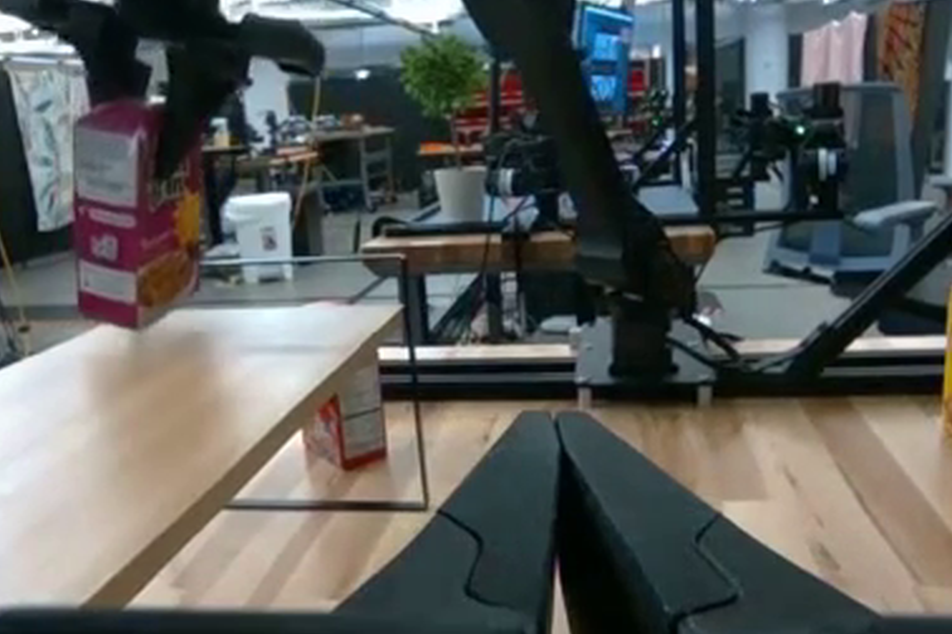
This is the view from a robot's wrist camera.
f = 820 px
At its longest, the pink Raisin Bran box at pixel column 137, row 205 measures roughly 12.8 centimetres.
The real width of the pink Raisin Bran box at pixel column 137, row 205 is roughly 7.5 centimetres.
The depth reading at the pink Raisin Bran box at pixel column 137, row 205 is 45.2 centimetres.
